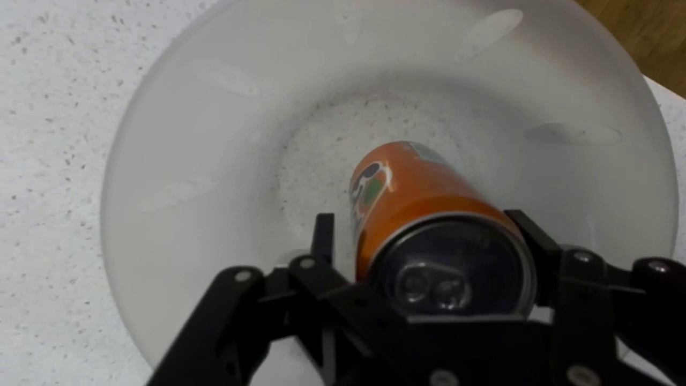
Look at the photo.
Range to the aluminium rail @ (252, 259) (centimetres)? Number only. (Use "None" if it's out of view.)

None

Find an orange can. Give the pixel, then the depth in centimetres. (Use "None" if it's out of view.)

(426, 201), 12.9 cm

Is there a plastic bowl in view? Answer yes or no.

Yes.

